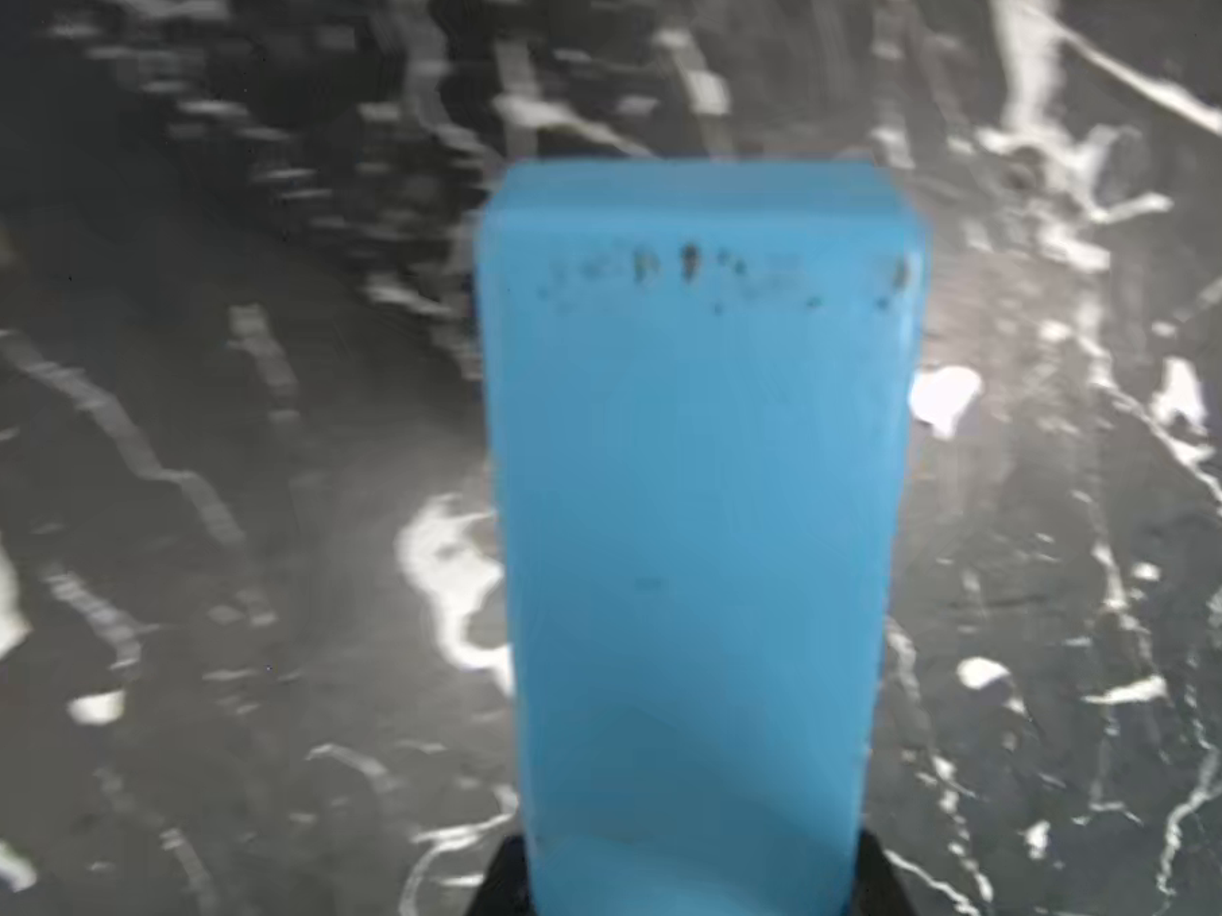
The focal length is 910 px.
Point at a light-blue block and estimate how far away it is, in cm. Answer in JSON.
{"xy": [697, 300], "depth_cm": 5.6}
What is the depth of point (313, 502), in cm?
12.6
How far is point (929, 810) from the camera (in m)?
0.166
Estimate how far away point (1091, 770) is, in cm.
16.8
